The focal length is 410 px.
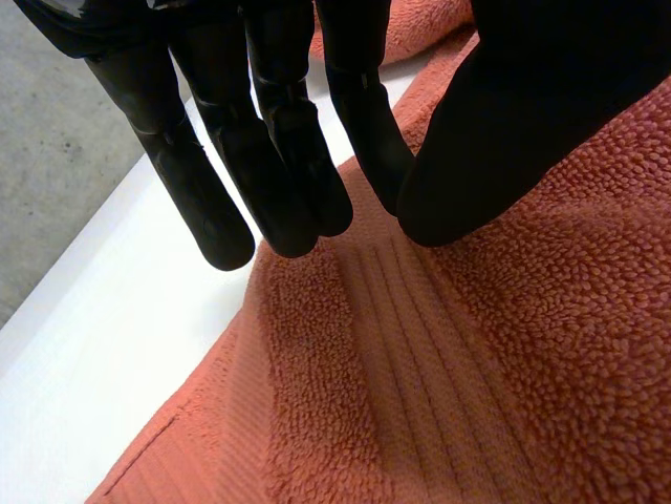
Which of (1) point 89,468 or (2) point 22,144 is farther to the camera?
(2) point 22,144

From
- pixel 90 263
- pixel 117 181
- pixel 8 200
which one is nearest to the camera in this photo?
pixel 90 263

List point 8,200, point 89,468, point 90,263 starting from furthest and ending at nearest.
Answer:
point 8,200, point 90,263, point 89,468

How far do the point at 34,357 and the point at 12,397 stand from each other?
0.112 ft

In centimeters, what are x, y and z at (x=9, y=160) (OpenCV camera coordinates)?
(-39.4, -11.5, 49.2)

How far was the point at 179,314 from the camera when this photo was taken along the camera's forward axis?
0.208 meters

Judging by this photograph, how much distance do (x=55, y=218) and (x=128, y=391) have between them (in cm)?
43.5

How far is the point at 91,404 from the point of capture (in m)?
0.204

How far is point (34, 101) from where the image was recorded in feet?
1.701

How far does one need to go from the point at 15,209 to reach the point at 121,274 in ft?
0.991

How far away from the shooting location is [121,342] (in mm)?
230

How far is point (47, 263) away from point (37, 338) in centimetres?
21.4

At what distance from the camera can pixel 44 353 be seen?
30.1 cm

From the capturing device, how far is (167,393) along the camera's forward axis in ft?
0.563

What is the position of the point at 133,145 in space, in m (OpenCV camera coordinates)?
(-0.304, -0.165, 0.612)

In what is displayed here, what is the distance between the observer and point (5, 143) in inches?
19.34

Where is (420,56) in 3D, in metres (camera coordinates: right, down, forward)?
(0.047, -0.110, 0.227)

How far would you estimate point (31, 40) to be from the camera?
525 millimetres

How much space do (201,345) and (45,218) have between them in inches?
18.22

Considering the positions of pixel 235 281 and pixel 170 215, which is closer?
pixel 235 281

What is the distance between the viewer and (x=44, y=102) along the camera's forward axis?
52.8 cm

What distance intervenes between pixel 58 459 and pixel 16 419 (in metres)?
0.092

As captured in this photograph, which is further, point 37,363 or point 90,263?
point 90,263
